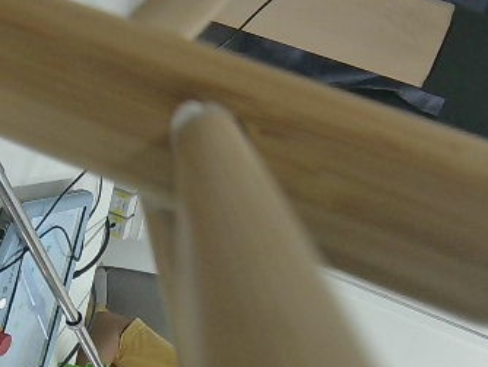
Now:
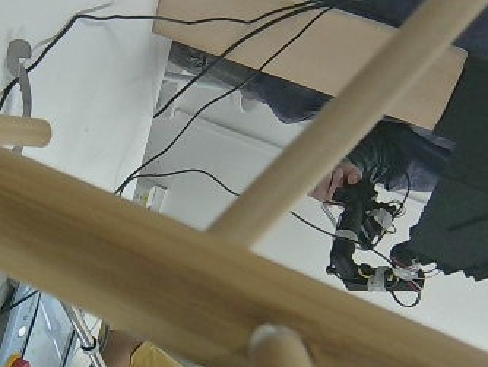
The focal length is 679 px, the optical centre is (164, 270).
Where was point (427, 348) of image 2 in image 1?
[395, 124]
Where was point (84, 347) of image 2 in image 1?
[69, 322]
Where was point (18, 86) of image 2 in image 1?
out of view
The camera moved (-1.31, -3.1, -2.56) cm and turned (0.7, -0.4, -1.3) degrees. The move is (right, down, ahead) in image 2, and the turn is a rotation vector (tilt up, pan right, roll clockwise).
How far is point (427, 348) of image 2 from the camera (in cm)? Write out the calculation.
Match in image 1: (395, 124)
Lens distortion: small
Corrected for the turn = (395, 124) rotated by (-0.7, 0.4, 1.3) degrees = (403, 138)
Shift in y = 138 − 348 = -210 px
Pixels from centre = 138 − 270 = -132 px
Depth = (focal length × move down − pixels from centre × move ahead) / shift = (679 × (-3.1) − (-132) × (-2.56)) / (-210) = (-2104.9 − 337.92) / (-210) = -2442.82 / (-210) = 11.6 cm
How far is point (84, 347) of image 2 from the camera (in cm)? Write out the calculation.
Match in image 1: (69, 322)
Lens distortion: small
Corrected for the turn = (69, 322) rotated by (-0.7, 0.4, 1.3) degrees = (72, 328)
Shift in y = 328 − 347 = -19 px
Pixels from centre = 328 − 270 = 58 px
Depth = (focal length × move down − pixels from centre × move ahead) / shift = (679 × (-3.1) − 58 × (-2.56)) / (-19) = (-2104.9 − (-148.48)) / (-19) = -1956.42 / (-19) = 103.0 cm
